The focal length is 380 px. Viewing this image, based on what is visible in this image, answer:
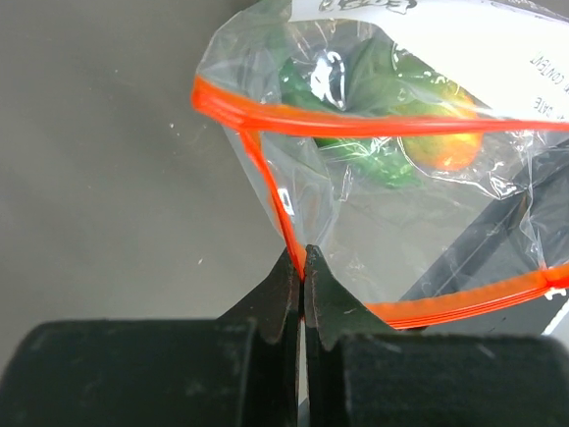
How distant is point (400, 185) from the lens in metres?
0.323

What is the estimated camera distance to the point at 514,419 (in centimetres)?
2.9

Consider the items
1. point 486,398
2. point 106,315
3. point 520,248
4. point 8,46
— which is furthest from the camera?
point 520,248

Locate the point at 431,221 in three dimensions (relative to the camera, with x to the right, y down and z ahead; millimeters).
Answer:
(133, 7, 342)

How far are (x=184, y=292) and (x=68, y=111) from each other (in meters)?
0.134

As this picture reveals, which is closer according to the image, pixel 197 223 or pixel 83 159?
pixel 83 159

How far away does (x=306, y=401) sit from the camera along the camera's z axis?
0.302 m

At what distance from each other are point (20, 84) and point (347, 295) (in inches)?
8.92

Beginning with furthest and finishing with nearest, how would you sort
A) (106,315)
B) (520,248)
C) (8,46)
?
1. (520,248)
2. (106,315)
3. (8,46)

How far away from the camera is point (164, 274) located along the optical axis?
0.258 metres

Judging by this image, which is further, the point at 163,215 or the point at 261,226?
the point at 261,226

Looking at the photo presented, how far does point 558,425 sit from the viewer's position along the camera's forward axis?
1.14 inches

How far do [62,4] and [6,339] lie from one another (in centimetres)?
19.8

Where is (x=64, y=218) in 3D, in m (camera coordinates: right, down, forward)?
(-0.133, 0.003, 0.235)

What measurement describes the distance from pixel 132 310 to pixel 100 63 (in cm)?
15.6

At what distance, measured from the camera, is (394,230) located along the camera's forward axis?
32.9 centimetres

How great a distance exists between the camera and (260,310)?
87 millimetres

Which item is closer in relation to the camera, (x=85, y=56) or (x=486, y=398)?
(x=486, y=398)

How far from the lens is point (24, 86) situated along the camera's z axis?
8.69 inches

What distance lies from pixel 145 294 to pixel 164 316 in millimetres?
20

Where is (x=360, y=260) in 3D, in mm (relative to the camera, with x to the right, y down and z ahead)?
(63, 39, 318)

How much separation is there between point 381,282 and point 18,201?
0.265 meters

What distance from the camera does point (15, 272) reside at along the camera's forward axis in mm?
229
